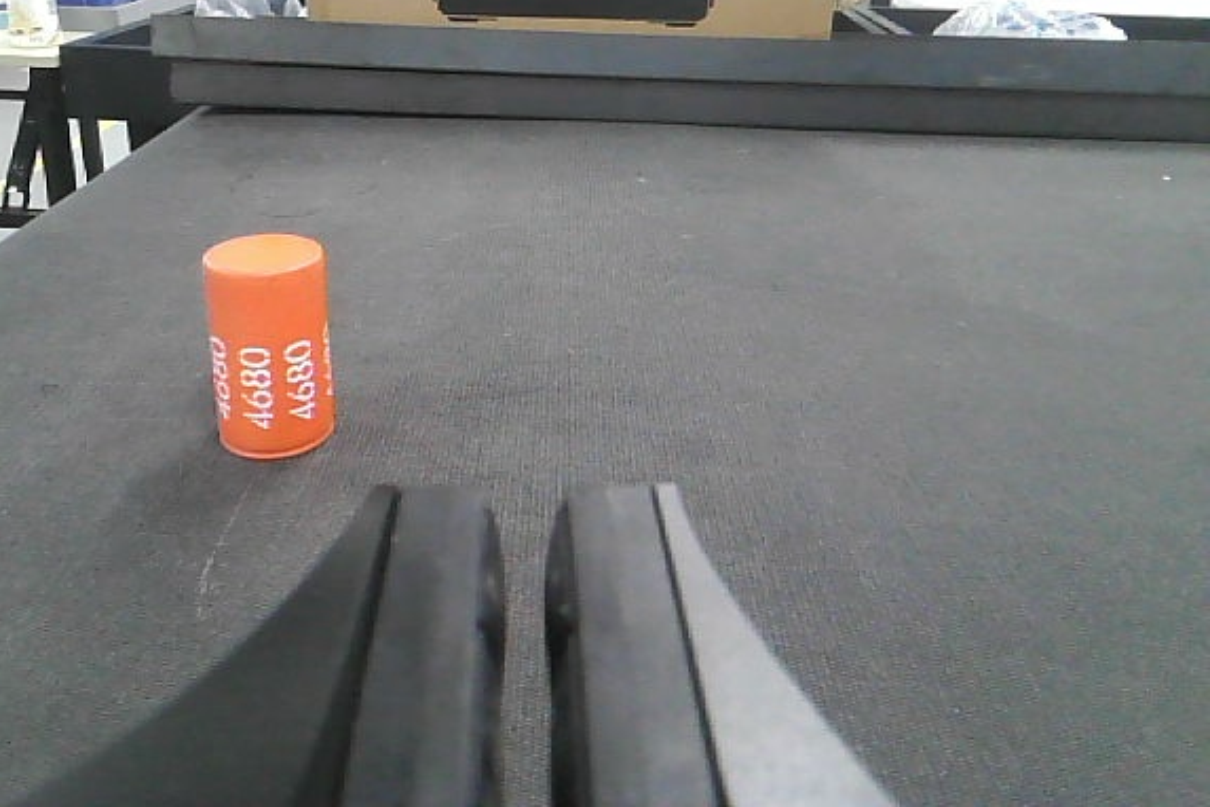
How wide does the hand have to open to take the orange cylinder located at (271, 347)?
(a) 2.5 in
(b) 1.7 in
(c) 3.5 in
(b) 1.7 in
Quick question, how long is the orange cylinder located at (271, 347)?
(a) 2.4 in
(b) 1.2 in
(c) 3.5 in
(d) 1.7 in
(c) 3.5 in
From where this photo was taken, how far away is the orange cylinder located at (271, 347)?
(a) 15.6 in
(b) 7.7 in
(a) 15.6 in
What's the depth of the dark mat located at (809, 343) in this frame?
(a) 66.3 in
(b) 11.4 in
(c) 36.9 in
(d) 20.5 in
(d) 20.5 in
